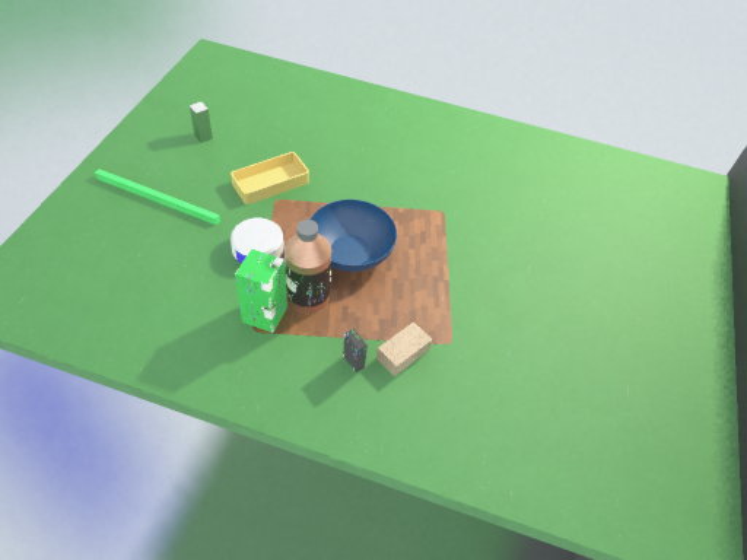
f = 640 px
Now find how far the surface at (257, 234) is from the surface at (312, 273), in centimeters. 17 cm
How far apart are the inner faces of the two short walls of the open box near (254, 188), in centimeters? 12 cm
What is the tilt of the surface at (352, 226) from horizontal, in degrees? 33 degrees
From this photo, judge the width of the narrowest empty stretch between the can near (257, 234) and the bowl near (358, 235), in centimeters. 4 cm
